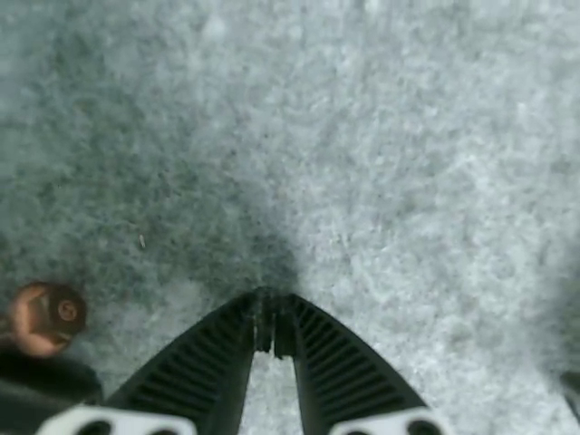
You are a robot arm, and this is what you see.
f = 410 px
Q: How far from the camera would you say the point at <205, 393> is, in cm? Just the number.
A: 9.3
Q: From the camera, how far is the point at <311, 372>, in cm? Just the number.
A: 9.8
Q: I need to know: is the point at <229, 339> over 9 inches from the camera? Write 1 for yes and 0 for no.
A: 0
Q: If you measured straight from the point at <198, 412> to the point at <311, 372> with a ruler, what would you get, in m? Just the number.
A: 0.027
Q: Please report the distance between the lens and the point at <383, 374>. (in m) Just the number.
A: 0.094
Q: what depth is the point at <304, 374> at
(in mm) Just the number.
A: 99
